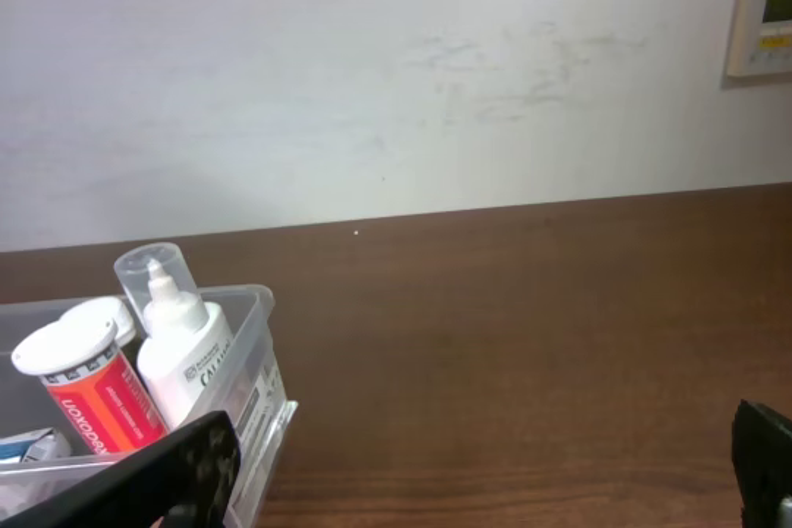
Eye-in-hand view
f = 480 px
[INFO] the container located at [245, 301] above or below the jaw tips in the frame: above
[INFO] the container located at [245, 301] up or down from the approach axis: down
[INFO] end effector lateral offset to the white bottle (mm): 146 to the left
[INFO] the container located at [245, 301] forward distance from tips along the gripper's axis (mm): 180
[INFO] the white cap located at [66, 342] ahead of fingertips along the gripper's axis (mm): 90
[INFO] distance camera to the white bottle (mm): 244
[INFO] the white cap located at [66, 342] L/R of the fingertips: left
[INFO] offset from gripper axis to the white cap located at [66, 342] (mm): 165 to the left, 40 down
